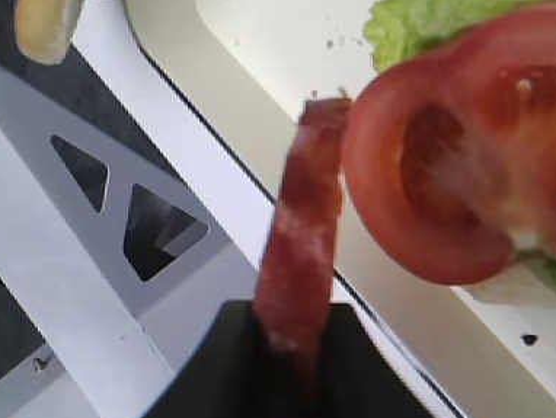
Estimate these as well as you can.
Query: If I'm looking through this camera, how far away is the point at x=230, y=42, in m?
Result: 0.254 meters
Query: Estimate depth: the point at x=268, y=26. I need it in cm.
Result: 23.9 centimeters
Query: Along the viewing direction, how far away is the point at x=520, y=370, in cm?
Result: 21.2 centimeters
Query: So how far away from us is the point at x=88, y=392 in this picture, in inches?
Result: 22.7 inches
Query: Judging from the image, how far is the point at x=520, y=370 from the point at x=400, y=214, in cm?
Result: 6.3 centimeters
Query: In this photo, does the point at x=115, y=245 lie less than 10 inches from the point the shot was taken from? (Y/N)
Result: N
